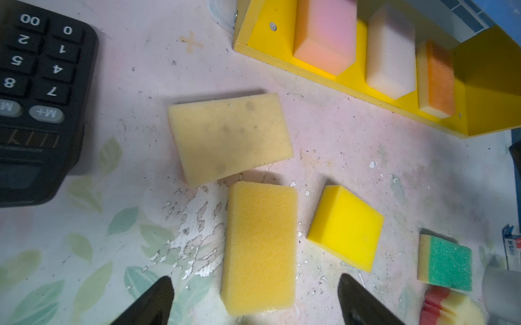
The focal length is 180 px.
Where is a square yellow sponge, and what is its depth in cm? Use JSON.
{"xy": [348, 227], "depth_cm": 21.7}
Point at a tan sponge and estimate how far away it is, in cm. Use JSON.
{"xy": [229, 137], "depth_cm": 17.7}
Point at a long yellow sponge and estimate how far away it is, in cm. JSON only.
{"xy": [260, 244], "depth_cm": 17.4}
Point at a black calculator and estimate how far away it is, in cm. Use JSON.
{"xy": [39, 84], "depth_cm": 12.9}
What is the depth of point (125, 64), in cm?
16.9
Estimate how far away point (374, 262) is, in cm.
26.4
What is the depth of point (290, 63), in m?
0.220
